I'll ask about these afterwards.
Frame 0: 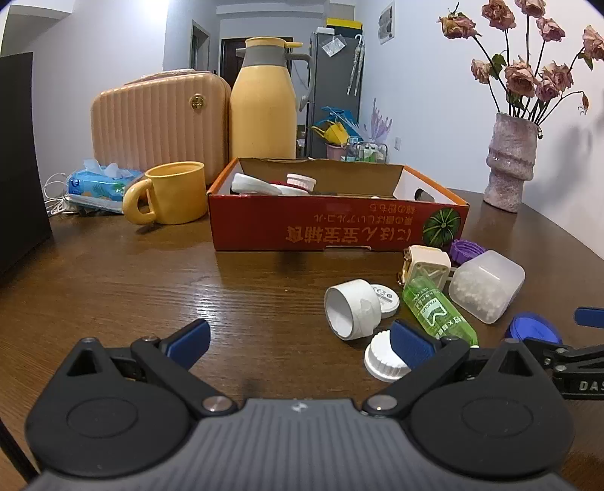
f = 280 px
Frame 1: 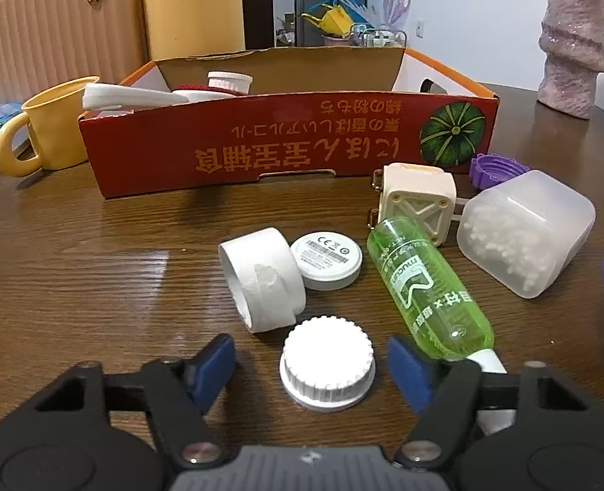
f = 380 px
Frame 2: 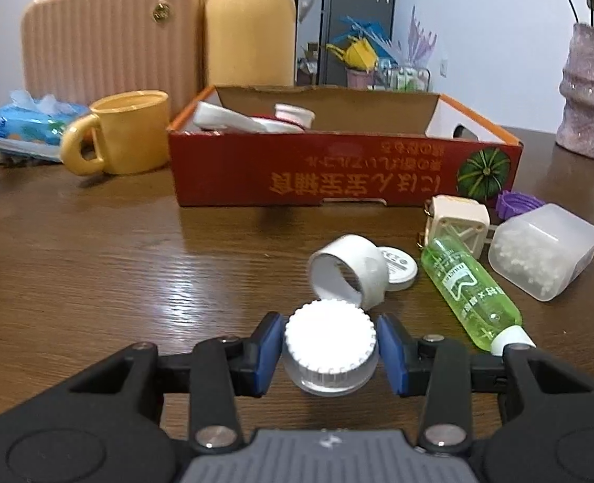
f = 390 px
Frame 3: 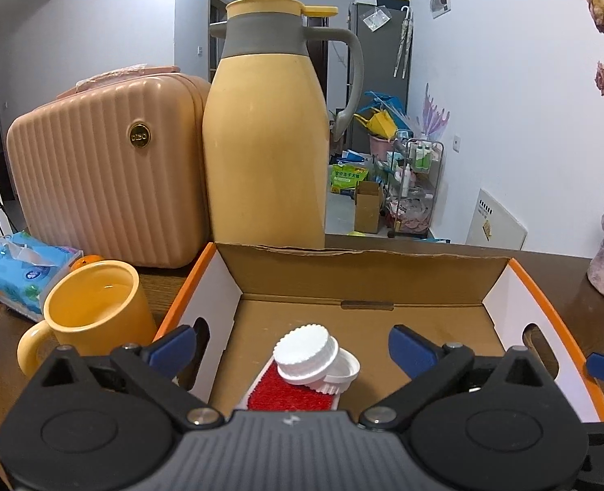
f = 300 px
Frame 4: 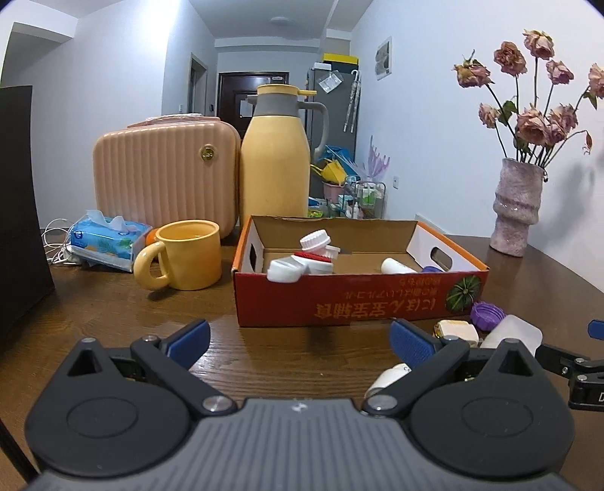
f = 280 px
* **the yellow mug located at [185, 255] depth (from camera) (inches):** 14
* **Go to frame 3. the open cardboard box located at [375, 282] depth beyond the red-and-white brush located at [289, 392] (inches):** 6
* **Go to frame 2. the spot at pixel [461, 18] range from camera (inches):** 59
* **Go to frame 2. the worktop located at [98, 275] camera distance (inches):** 10
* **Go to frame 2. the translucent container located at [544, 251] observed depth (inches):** 9
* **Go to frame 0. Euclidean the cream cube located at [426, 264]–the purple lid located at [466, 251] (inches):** 5
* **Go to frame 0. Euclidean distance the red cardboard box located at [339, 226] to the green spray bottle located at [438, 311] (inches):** 6
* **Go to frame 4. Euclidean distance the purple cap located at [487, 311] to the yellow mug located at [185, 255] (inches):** 16
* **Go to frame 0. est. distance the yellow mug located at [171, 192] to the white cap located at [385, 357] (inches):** 13
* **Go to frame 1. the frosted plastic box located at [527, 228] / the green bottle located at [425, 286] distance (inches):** 3
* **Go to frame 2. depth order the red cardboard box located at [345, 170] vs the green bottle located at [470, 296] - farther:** red cardboard box
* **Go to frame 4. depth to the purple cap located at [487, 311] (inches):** 13
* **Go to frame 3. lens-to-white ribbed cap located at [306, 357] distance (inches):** 6
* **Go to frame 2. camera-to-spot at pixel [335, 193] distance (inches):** 14
